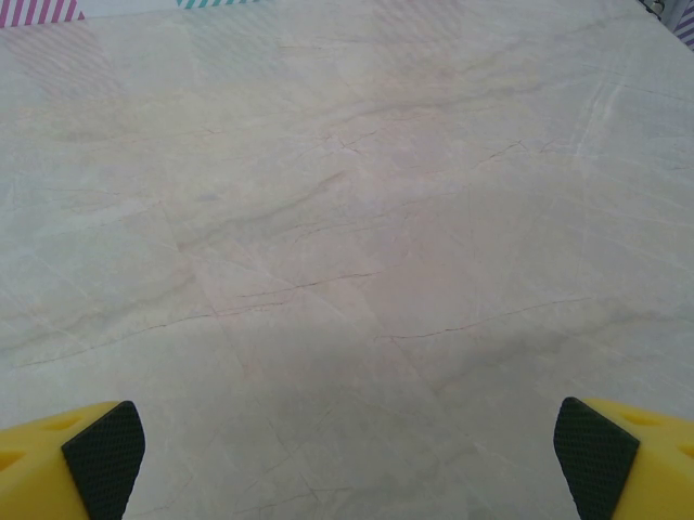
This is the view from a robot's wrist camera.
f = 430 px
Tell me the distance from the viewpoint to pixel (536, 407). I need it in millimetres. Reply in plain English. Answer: The depth of pixel (536, 407) is 151mm.
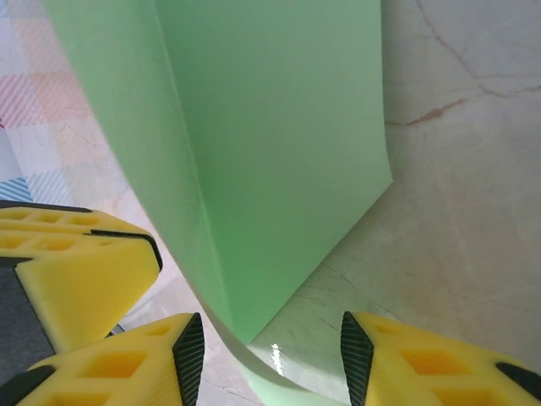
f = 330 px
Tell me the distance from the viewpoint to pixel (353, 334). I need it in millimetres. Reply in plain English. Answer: The depth of pixel (353, 334) is 80mm.
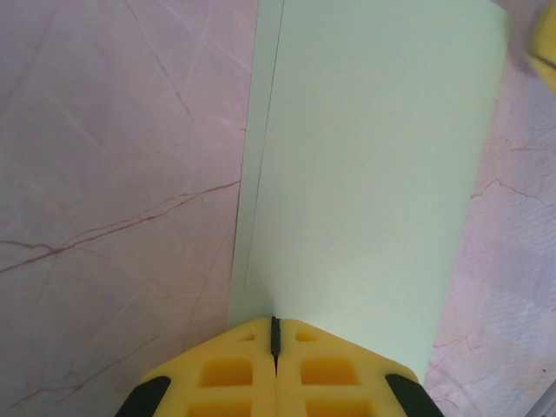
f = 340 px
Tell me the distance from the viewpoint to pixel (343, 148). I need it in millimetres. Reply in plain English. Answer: The depth of pixel (343, 148) is 93mm.
